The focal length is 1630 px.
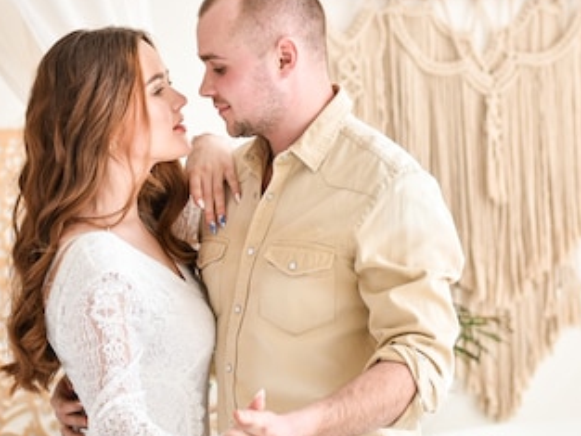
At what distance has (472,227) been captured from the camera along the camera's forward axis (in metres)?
5.56

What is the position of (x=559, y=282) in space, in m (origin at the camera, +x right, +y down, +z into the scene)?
(0.93, 0.22, 5.67)

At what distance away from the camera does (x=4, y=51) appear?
4257mm

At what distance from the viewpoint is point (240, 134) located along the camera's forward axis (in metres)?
2.66

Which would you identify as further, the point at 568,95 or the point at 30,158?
the point at 568,95

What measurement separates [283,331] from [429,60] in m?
3.23

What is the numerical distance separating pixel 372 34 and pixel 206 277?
120 inches

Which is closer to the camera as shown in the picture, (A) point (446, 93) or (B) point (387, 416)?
(B) point (387, 416)

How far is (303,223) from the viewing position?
99.1 inches

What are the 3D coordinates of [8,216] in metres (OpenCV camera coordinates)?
(-0.92, -0.01, 5.29)

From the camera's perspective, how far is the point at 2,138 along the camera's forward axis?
17.3 ft

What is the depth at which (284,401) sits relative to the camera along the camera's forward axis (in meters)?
2.48

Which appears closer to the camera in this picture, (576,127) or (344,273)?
(344,273)

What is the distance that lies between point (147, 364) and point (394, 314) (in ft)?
1.28

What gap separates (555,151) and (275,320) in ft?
10.9

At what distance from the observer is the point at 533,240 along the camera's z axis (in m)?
5.63

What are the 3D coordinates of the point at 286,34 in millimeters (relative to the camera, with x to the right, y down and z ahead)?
(-6, -294, 2605)

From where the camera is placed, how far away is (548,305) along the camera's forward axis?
222 inches

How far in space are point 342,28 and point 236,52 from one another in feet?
9.94

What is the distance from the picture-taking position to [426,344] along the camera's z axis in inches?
93.5

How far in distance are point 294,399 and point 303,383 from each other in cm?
3
